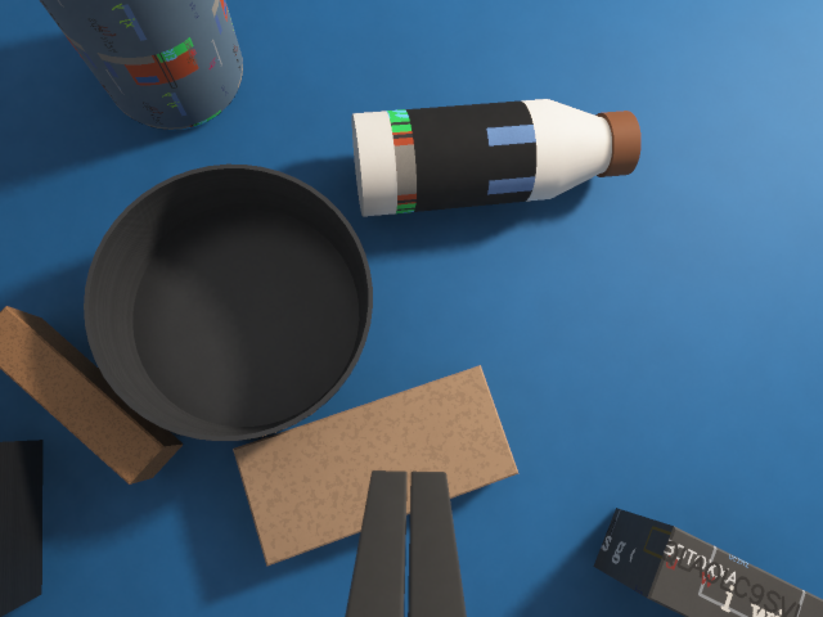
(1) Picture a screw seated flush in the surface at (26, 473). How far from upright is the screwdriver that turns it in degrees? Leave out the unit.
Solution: 90
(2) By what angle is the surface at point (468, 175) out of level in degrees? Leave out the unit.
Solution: 43
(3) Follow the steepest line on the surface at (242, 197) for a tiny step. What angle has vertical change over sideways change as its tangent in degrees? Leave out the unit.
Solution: 83
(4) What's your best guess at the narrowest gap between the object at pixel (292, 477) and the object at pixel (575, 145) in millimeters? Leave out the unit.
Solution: 74
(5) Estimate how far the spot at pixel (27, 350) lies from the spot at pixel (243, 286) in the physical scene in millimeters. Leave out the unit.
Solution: 89
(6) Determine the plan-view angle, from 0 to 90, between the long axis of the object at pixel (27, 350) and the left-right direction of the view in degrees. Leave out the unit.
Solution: 40
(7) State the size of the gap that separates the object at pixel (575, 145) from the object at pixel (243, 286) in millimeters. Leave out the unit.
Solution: 13
